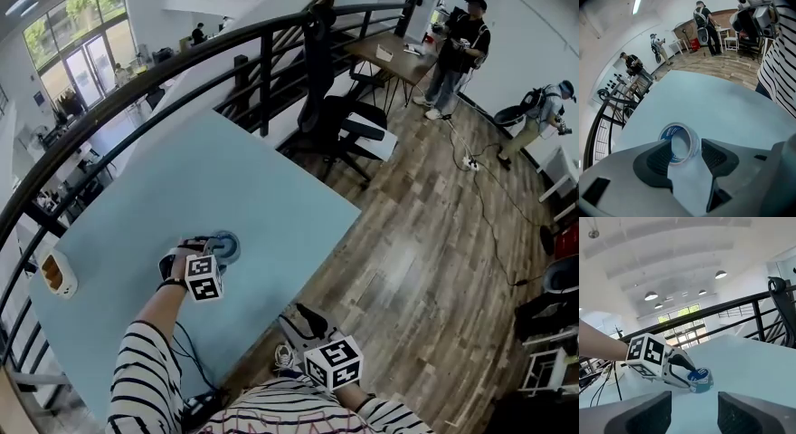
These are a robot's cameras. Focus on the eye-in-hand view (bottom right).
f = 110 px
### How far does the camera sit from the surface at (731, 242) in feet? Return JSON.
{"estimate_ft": 14.0}

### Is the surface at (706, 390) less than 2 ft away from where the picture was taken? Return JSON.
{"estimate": true}

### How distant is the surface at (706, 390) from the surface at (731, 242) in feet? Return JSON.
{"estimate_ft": 19.2}

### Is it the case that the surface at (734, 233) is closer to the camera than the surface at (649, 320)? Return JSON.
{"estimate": true}

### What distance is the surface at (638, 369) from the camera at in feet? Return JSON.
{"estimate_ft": 0.8}

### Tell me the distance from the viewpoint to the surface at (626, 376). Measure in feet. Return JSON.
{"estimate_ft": 2.4}

